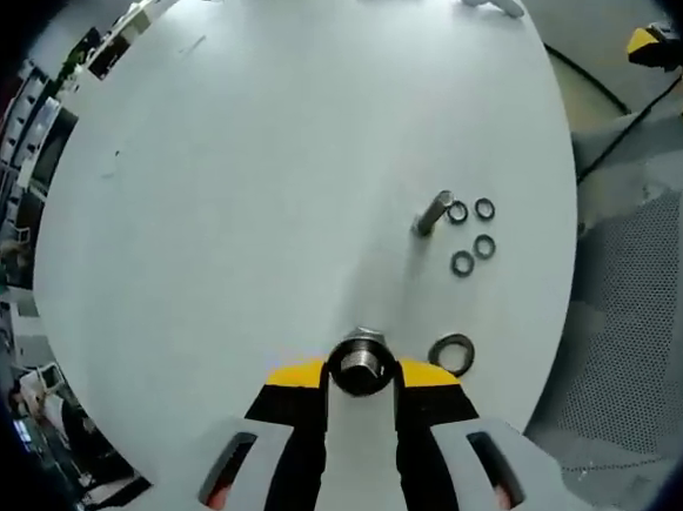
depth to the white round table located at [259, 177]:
19.7 cm.
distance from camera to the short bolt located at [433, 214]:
13.2 cm.
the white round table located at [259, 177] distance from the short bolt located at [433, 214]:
14.5 cm.
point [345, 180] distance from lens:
18.8 cm.
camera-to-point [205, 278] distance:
19.1 cm.
